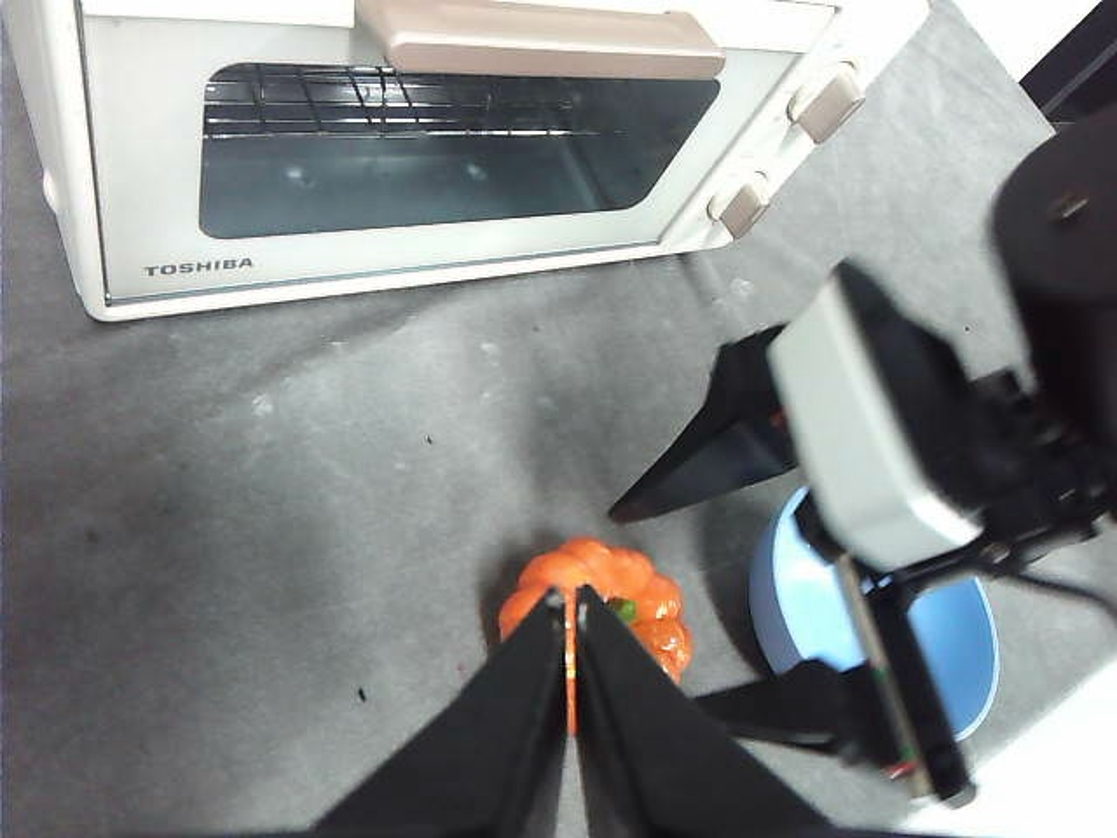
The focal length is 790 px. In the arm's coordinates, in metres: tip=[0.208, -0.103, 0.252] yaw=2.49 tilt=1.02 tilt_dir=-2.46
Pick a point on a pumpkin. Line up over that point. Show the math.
Pumpkin: at (646, 597)
Where the gripper would land: (358, 832)
Error right in the picture ≈ 0.106 m
Error up in the picture ≈ 0.091 m
Picture right, in the arm's axes = (cos(yaw), sin(yaw)) = (cos(2.49), sin(2.49)) = (-0.795, 0.606)
Picture up, in the arm's axes = (-sin(yaw), cos(yaw)) = (-0.606, -0.795)
Move = error right × picture right + error up × picture up = 0.106 × (-0.795, 0.606) + 0.091 × (-0.606, -0.795) = (-0.139, -0.008) m
Goal = tip + move = (0.208, -0.103) + (-0.139, -0.008) = (0.069, -0.111) m
Length of the move = √((-0.139)² + (-0.008)²) = 0.139 m
Lined up to begin with (within 0.02 m)? 0.139 ≥ 0.02, so no
